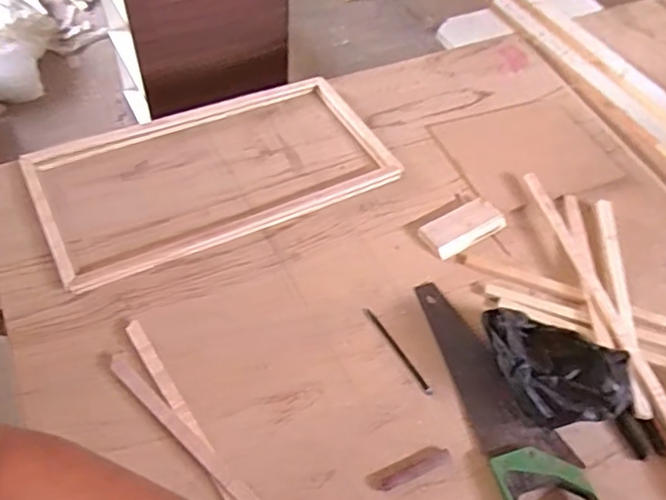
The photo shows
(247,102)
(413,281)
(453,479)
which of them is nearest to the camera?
(453,479)

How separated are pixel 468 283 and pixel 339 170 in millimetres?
331

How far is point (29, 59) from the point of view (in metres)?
2.17

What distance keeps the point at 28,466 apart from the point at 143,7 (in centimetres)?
148.8

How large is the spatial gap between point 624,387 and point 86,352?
755 millimetres

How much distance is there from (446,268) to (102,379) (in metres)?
0.57

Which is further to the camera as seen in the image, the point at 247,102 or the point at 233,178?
the point at 247,102

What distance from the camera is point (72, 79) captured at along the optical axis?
226.0 cm

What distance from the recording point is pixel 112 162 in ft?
3.65

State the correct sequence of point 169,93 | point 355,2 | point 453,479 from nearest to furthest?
point 453,479
point 169,93
point 355,2

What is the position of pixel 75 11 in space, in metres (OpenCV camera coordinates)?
(-1.034, -0.959, 2.419)

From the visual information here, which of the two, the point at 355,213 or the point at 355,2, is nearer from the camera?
the point at 355,213

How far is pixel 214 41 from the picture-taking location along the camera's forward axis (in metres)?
1.72

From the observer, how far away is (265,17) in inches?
67.78

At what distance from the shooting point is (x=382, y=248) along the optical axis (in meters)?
1.05

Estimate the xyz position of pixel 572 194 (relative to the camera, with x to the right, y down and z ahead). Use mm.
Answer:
(453, -104, 1141)

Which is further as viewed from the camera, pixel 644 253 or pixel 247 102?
pixel 247 102

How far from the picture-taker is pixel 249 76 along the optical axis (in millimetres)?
1847

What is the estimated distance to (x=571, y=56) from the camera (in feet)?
4.57

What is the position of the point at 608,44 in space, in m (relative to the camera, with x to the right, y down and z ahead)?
(0.649, -0.483, 1.418)

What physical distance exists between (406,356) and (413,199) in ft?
1.05

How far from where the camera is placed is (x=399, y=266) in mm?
1024

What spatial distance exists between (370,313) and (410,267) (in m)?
0.12
